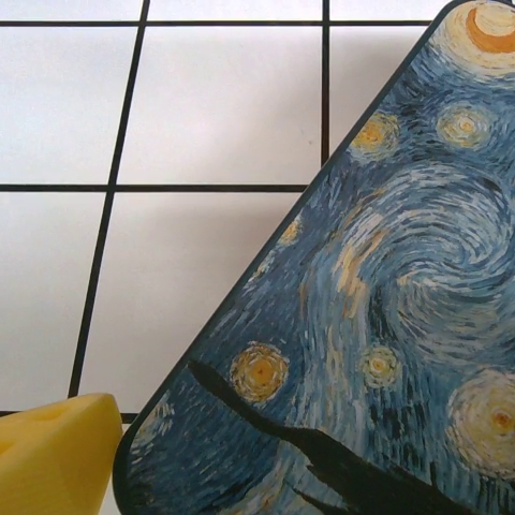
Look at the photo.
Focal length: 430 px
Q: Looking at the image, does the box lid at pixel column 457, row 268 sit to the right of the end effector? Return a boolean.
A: True
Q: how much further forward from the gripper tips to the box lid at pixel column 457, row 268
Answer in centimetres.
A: 2.1
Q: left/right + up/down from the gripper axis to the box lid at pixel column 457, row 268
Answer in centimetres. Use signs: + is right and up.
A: [3.2, 2.5]
